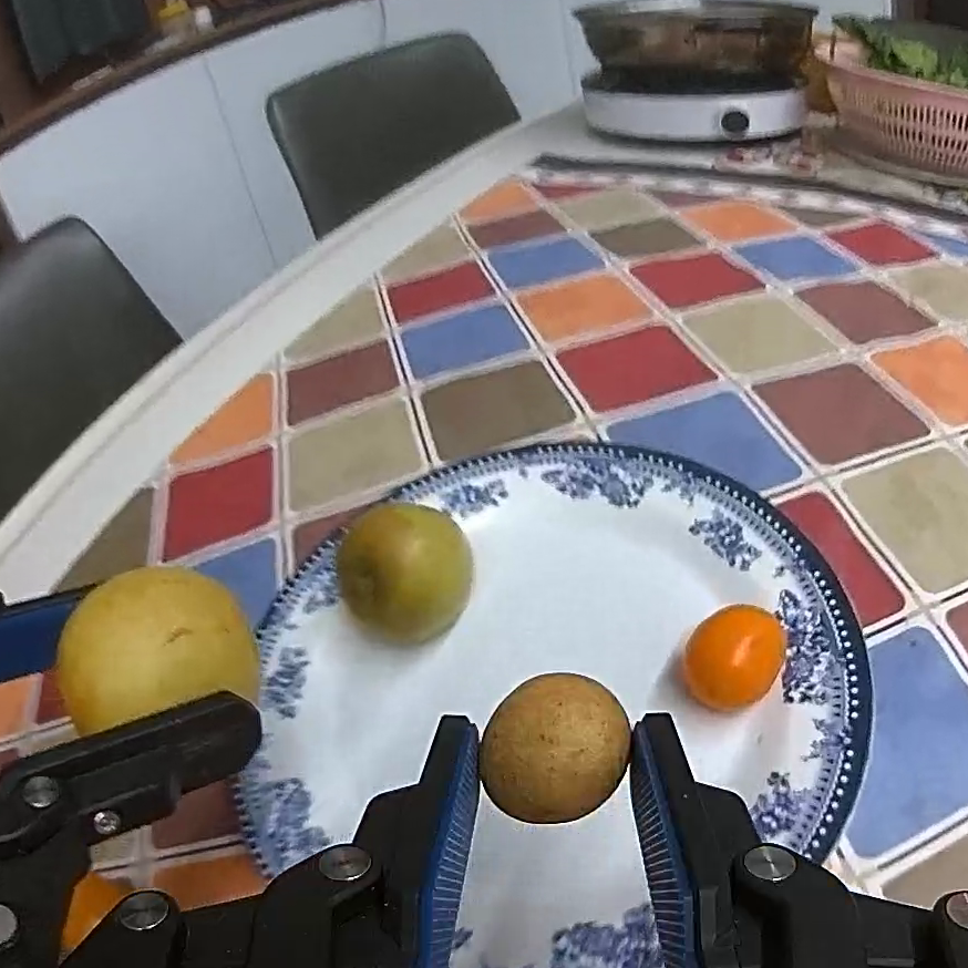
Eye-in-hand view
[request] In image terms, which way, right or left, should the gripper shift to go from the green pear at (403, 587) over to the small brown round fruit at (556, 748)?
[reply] Right.
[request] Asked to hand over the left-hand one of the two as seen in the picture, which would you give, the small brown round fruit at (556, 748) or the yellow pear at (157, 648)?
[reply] The yellow pear.
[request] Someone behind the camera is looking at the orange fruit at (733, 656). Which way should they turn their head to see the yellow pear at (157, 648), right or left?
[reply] Left.
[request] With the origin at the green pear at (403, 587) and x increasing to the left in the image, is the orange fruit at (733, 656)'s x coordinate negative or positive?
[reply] Negative.
